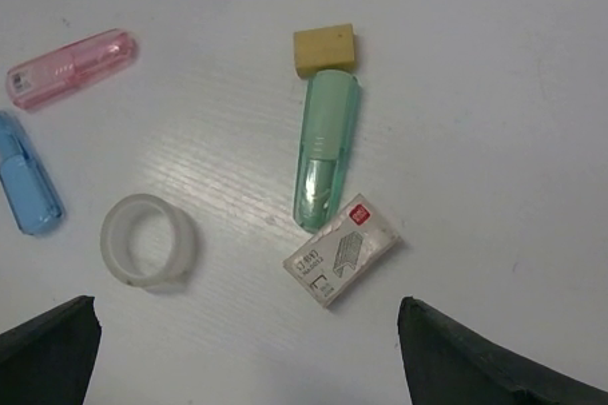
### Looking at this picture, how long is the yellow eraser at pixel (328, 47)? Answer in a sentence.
The physical length of the yellow eraser at pixel (328, 47) comes to roughly 1.3 inches.

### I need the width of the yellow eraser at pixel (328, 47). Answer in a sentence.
The true width of the yellow eraser at pixel (328, 47) is 0.9 inches.

